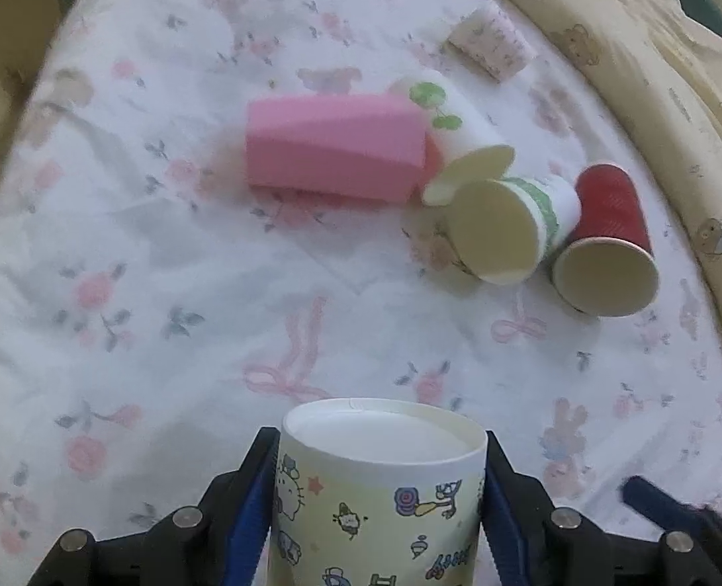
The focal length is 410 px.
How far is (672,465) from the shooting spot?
286mm

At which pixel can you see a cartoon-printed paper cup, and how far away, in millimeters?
(373, 547), 70 millimeters

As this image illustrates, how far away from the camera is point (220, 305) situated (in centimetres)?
20.9

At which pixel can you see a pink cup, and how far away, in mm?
[333,150], 208 mm

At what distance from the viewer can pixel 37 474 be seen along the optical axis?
13.3 cm

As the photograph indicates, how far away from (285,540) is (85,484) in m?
0.136

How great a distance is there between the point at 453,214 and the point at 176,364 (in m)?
0.195

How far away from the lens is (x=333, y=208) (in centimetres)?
25.1

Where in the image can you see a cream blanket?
(704, 110)

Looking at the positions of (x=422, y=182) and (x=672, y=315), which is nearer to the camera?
(x=422, y=182)

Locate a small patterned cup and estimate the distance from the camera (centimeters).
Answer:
(492, 41), 31.7 centimeters

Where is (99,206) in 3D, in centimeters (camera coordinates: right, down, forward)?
(-14.6, -5.2, 19.1)

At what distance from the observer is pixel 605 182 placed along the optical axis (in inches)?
11.49

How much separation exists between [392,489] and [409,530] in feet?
0.033

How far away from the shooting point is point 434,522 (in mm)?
73

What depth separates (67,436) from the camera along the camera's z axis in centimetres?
14.9

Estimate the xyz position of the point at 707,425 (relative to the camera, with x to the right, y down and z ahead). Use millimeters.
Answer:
(391, 137, 318)

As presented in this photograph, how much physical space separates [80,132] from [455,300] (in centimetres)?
26.6

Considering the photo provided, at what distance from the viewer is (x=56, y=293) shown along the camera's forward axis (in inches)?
6.68

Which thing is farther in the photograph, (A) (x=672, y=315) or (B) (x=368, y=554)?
(A) (x=672, y=315)

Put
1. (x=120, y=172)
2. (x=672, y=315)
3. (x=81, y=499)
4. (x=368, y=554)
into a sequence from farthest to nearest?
1. (x=672, y=315)
2. (x=120, y=172)
3. (x=81, y=499)
4. (x=368, y=554)

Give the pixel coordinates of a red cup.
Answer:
(608, 243)
